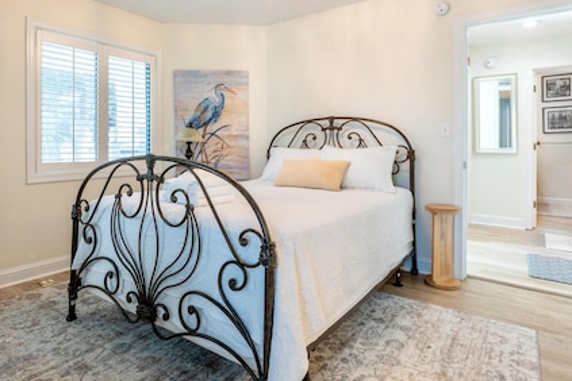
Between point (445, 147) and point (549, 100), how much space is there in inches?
148

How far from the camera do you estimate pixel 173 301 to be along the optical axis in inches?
72.3

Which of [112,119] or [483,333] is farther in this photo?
[112,119]

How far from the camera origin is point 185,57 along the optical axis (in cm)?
408

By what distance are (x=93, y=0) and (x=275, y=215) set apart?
2903mm

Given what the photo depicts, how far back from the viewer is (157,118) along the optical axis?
4.01 metres

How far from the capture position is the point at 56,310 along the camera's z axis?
2.48 meters

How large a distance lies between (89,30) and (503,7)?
3.53m

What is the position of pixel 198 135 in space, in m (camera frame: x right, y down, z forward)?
(-0.90, -0.56, 3.73)

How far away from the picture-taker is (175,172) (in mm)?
4044

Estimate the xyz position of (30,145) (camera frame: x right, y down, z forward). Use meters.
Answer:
(-2.12, -0.38, 2.94)

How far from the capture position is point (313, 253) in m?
1.76

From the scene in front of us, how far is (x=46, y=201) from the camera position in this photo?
3119 millimetres

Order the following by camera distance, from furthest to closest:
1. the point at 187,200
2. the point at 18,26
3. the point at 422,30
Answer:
the point at 422,30 > the point at 18,26 > the point at 187,200

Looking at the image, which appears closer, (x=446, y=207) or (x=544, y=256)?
(x=446, y=207)

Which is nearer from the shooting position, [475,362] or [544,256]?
[475,362]

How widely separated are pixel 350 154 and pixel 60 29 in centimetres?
275

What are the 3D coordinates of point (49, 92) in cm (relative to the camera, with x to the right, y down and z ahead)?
(-204, -85, 305)

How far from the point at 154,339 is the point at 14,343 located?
0.77 meters

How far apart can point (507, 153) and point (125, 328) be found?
17.1ft

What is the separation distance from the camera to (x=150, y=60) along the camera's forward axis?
12.8 ft

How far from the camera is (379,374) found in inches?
76.2

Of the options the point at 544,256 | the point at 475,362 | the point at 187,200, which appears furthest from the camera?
the point at 544,256
